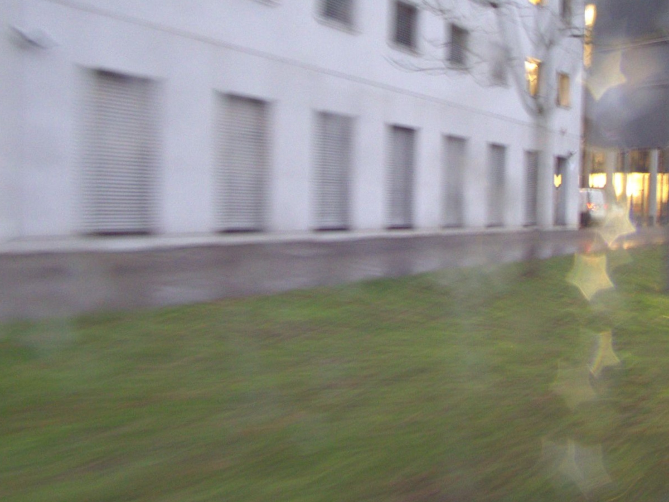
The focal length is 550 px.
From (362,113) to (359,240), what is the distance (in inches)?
133

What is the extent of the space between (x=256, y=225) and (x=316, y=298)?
6.80 meters

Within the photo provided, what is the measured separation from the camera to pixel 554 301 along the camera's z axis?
6.56m

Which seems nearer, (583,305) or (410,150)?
(583,305)

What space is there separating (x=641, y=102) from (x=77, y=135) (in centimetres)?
944

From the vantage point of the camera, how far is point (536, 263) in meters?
9.50

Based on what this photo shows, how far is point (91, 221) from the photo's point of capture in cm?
1033

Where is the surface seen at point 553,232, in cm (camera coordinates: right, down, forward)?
(809, -66, 1995)

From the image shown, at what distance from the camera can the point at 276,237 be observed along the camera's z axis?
1296 centimetres

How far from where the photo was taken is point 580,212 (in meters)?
24.6

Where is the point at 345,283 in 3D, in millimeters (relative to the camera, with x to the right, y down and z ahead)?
(143, 388, 6985)

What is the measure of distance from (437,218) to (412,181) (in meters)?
1.48

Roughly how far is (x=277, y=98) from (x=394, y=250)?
4322 mm

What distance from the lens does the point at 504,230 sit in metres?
19.5

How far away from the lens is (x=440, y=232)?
17.3 meters

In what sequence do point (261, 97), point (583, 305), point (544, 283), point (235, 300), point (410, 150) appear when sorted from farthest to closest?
point (410, 150), point (261, 97), point (544, 283), point (583, 305), point (235, 300)

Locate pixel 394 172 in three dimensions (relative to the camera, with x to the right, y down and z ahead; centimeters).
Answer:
(175, -221, 1599)

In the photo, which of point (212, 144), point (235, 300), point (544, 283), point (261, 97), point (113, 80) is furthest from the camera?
point (261, 97)

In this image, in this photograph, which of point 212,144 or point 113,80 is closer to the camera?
point 113,80

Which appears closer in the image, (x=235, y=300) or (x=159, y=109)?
(x=235, y=300)

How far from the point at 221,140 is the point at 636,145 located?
8090mm

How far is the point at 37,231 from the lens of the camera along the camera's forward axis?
957 cm

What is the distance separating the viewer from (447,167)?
17.8m
